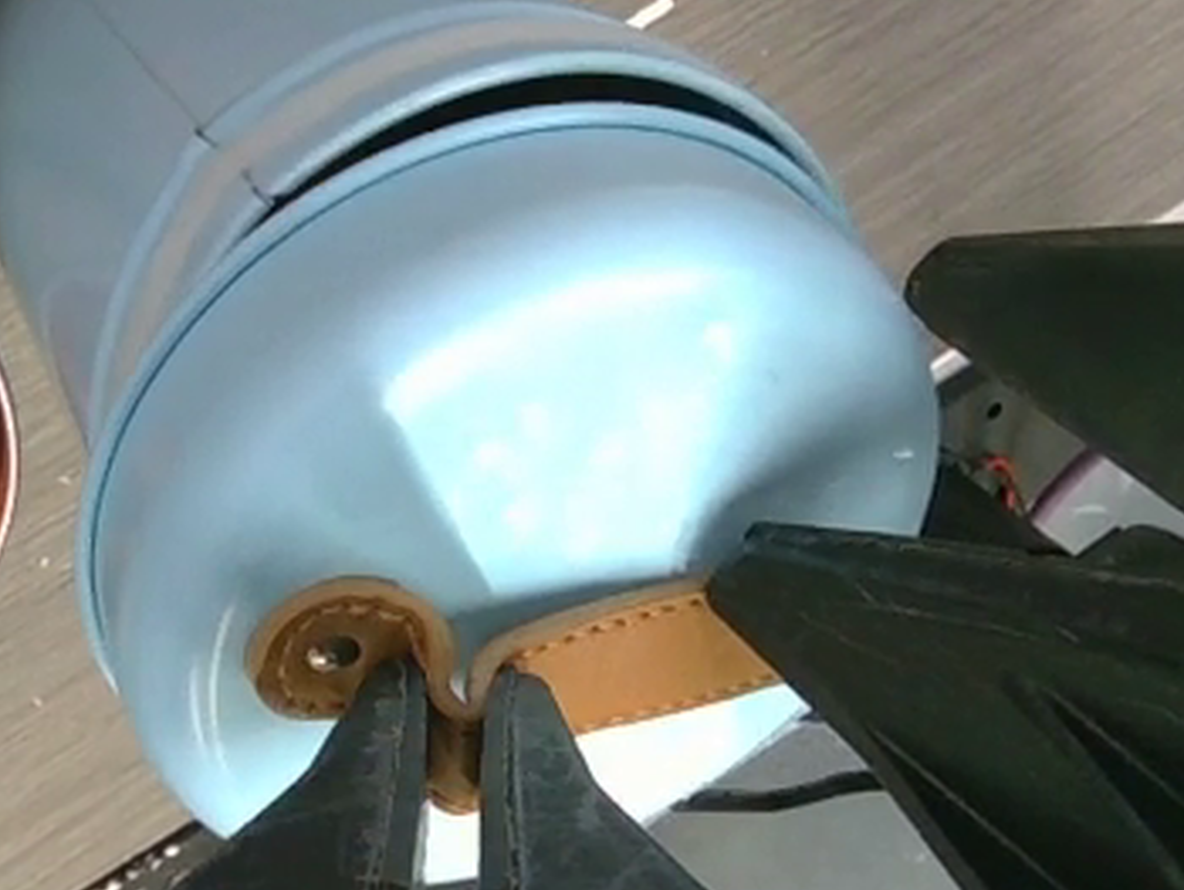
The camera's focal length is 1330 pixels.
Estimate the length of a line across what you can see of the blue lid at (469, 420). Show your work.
Actual size ≈ 9.4 cm
Edges: (94, 587), (861, 247)
Size in the image = √((861 - 94)² + (587 - 247)²) = 839 px
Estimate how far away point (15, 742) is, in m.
0.356
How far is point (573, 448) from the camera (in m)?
0.138
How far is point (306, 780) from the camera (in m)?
0.107
